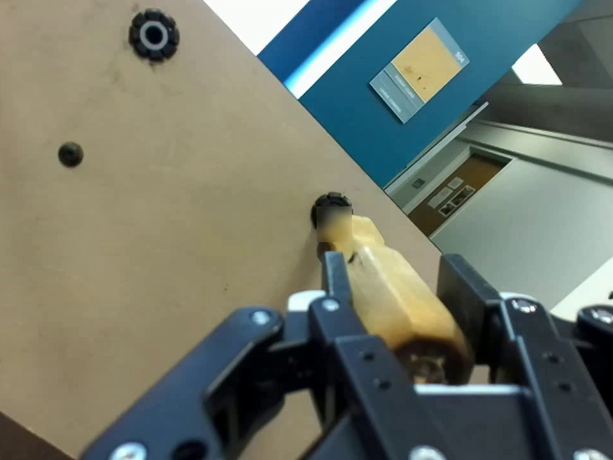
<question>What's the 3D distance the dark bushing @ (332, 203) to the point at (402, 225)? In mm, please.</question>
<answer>Approx. 52 mm</answer>
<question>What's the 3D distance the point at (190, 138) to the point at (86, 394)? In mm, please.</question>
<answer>Approx. 191 mm</answer>
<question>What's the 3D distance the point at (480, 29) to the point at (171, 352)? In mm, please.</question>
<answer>Approx. 1686 mm</answer>
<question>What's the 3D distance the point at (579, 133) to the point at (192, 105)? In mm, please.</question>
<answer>Approx. 3612 mm</answer>
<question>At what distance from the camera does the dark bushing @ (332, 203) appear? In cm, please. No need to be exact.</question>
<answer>Approx. 29 cm</answer>
